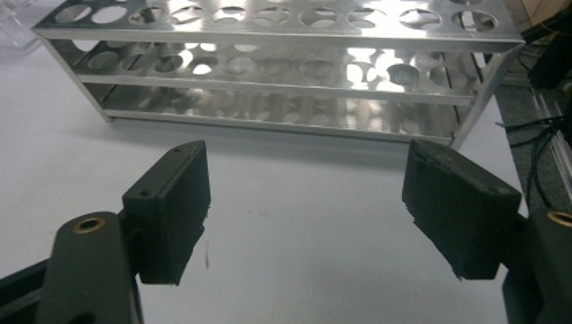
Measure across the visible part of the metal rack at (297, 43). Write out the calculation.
Physical size ≈ 24.3 cm
Edges: (68, 72), (503, 72)
Size in pixels = 503 - 68 = 435 px
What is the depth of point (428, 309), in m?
0.130
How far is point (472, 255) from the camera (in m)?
0.074
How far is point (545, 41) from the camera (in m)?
1.268
